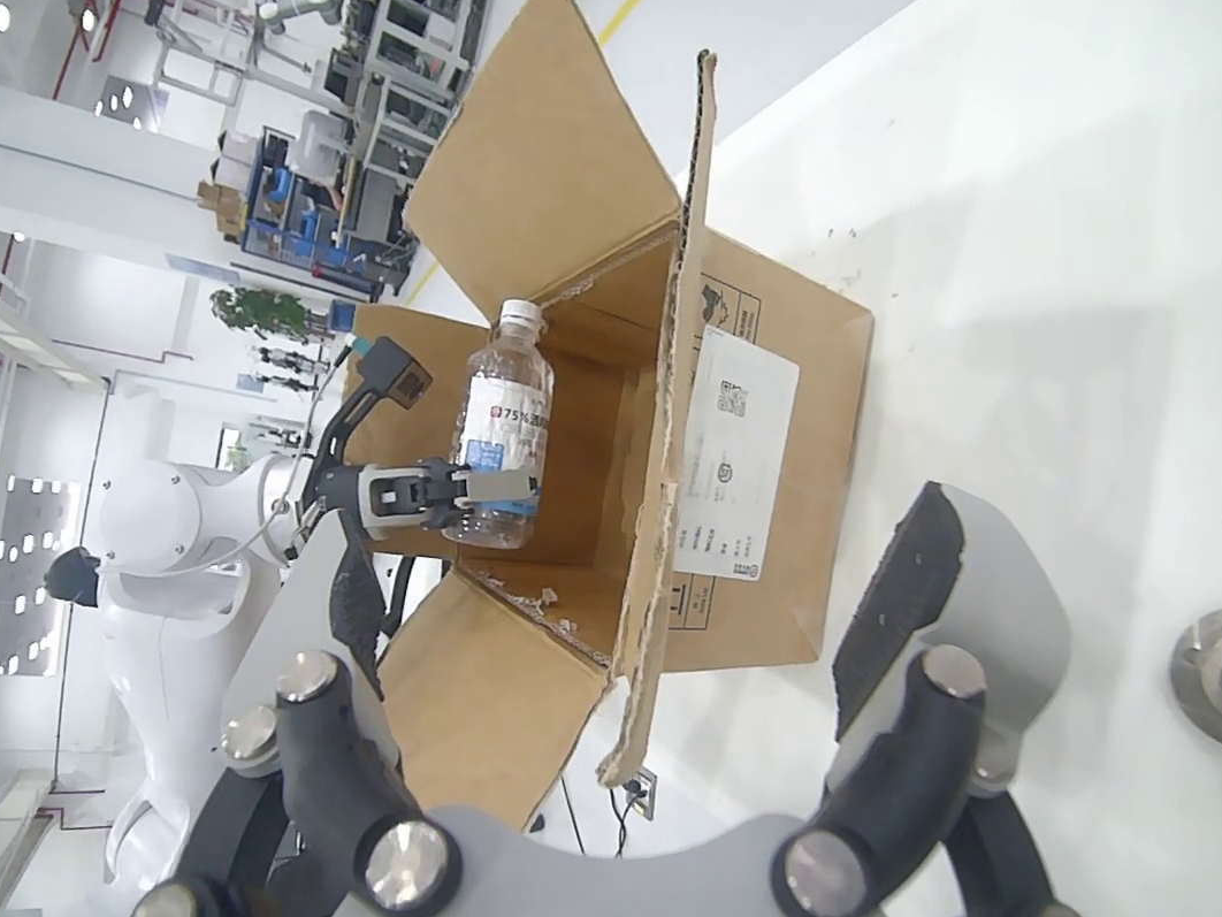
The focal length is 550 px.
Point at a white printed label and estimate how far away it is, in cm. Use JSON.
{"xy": [745, 388], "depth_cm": 29.8}
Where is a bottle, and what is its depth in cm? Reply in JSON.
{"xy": [509, 388], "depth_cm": 38.6}
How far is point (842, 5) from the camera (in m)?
1.182
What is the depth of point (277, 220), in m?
5.190
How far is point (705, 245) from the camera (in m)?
0.272
